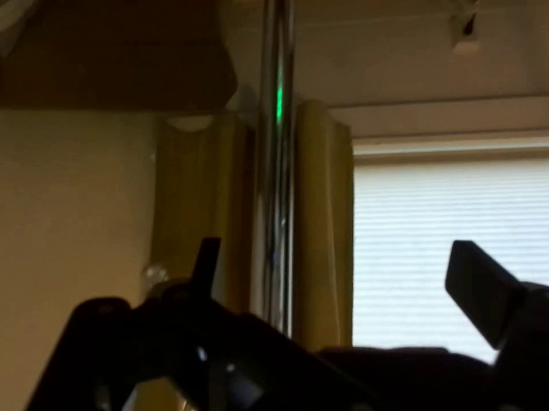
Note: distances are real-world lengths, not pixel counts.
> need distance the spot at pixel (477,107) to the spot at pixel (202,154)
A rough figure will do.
87 cm.
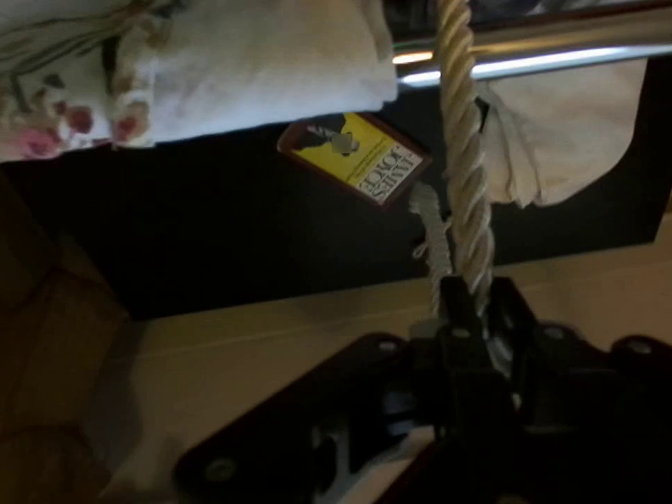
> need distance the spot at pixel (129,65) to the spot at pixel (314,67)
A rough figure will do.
7 cm.
